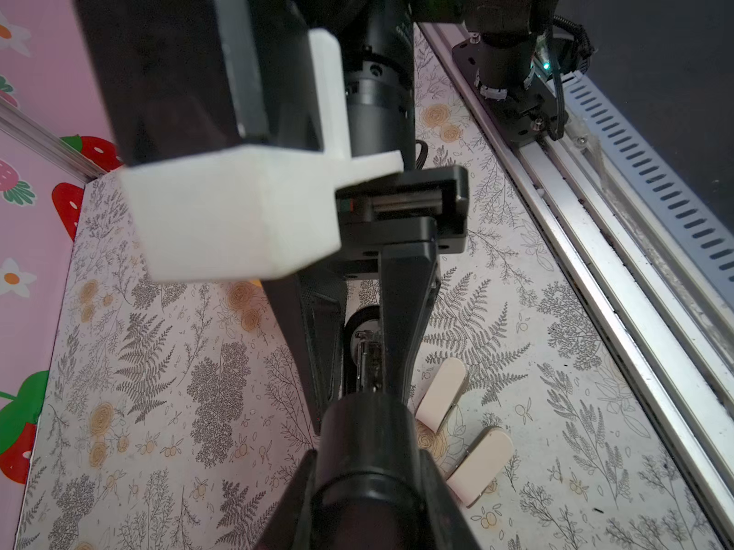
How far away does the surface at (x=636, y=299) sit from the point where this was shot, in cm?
28.1 centimetres
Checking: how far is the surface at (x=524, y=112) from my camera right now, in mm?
378 millimetres
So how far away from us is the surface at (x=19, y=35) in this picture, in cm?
49.8 centimetres
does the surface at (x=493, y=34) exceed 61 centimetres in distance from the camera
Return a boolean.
false
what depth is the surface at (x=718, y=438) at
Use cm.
23.0 centimetres
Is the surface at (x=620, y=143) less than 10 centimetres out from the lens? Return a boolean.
false
